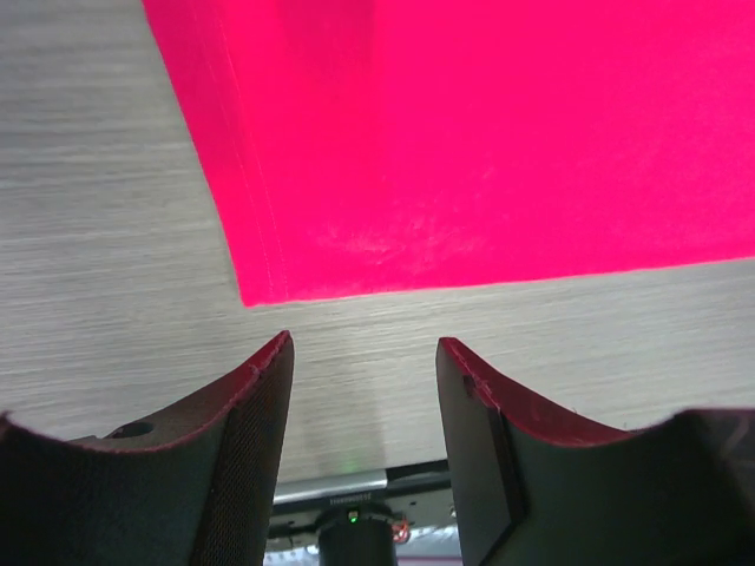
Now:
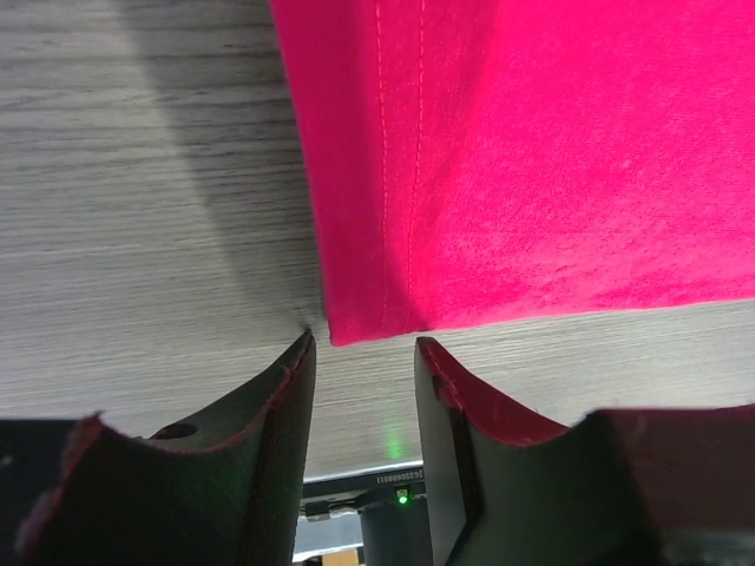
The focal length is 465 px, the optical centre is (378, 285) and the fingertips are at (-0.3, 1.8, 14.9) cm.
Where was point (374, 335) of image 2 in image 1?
[268, 299]
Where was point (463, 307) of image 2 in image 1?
[323, 282]
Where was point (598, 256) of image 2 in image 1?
[403, 243]
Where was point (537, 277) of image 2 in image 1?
[371, 260]
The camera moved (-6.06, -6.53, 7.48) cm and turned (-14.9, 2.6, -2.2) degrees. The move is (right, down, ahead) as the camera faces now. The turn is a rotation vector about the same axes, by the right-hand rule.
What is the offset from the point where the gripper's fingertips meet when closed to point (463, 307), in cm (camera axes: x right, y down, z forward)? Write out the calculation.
Same point in image 1: (323, 282)
Lens distortion: small
With the camera's turn undone = (323, 282) rotated by (14.9, -2.6, 2.2) degrees = (301, 155)
Disparity in x = 301 - 463 = -162 px
Pixels from centre = 301 - 378 = -77 px
Depth = (focal length * move right - pixels from centre * move ahead) / disparity = (465 * (-6.06) - (-77) * 7.48) / (-162) = (-2817.9 - (-575.96)) / (-162) = -2241.94 / (-162) = 13.8 cm
Right of the camera = (x - centre x) * depth / focal length = (463 - 378) * 13.8 / 465 = 2.5 cm
Down from the camera = (y - centre y) * depth / focal length = (307 - 285) * 13.8 / 465 = 0.7 cm
Offset = (right, down, depth) - fingertips = (2.5, 0.7, 13.8) - (-0.3, 1.8, 14.9) = (2.8, -1.1, -1.1) cm
Between the fingers? maybe
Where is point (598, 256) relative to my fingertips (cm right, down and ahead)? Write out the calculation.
Same point in image 1: (403, 243)
Lens distortion: small
With the camera's turn undone = (403, 243) rotated by (14.9, -2.6, 2.2) degrees = (387, 116)
Disparity in x = 387 - 598 = -211 px
Pixels from centre = 387 - 378 = 9 px
Depth = (focal length * move right - pixels from centre * move ahead) / disparity = (465 * (-6.06) - 9 * 7.48) / (-211) = (-2817.9 - 67.32) / (-211) = -2885.22 / (-211) = 13.7 cm
Right of the camera = (x - centre x) * depth / focal length = (598 - 378) * 13.7 / 465 = 6.5 cm
Down from the camera = (y - centre y) * depth / focal length = (256 - 285) * 13.7 / 465 = -0.9 cm
Offset = (right, down, depth) - fingertips = (6.5, -0.9, 13.7) - (-0.3, 1.8, 14.9) = (6.8, -2.7, -1.2) cm
Between the fingers? no
